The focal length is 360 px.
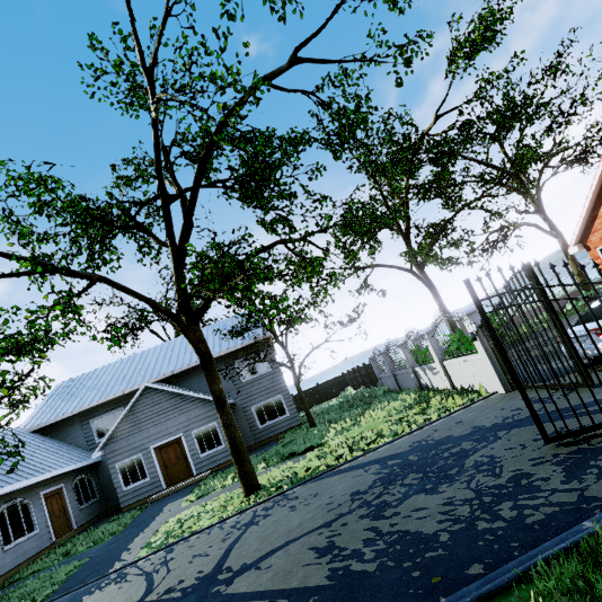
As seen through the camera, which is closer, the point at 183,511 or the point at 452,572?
the point at 452,572

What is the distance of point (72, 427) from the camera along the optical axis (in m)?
21.4

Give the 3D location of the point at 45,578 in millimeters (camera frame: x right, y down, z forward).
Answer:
(-7864, 8613, 10913)

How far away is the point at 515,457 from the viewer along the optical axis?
556 cm

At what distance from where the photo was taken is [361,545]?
4.91 m

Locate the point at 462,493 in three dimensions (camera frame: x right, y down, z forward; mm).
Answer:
(2436, 2908, 5134)

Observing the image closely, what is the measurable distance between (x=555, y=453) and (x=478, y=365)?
619 centimetres

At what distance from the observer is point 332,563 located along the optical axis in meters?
4.77

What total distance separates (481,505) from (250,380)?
61.9 ft

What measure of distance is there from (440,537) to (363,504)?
228cm

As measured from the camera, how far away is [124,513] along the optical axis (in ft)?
54.1

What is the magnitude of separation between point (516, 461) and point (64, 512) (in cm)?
2039

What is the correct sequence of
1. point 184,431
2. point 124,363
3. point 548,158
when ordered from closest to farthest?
point 184,431
point 548,158
point 124,363

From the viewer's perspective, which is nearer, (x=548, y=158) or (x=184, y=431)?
(x=184, y=431)

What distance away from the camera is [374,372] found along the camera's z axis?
76.9 feet

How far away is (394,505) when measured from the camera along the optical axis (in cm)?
573

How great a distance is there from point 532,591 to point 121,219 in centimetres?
1495

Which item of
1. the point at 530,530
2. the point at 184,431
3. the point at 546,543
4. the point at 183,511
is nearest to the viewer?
the point at 546,543

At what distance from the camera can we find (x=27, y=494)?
51.0 ft

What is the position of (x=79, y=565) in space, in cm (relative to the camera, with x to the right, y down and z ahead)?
(-686, 825, 1096)

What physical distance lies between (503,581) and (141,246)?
601 inches

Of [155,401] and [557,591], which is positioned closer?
[557,591]

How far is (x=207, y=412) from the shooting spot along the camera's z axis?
1904cm
